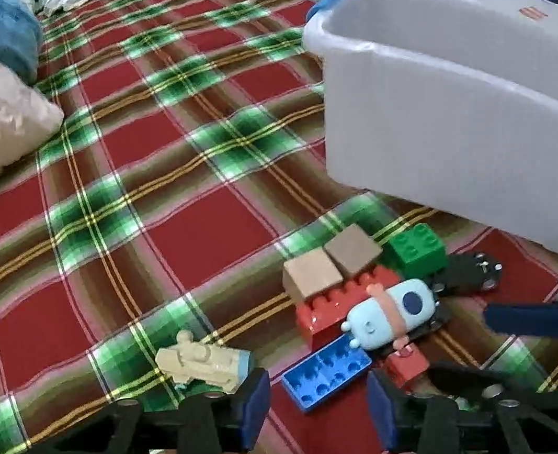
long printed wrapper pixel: can't see any long printed wrapper
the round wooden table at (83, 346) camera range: not found
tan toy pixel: (202, 361)
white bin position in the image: (486, 127)
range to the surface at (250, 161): 0.354 meters
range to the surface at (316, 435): 0.204 meters
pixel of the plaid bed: (120, 232)
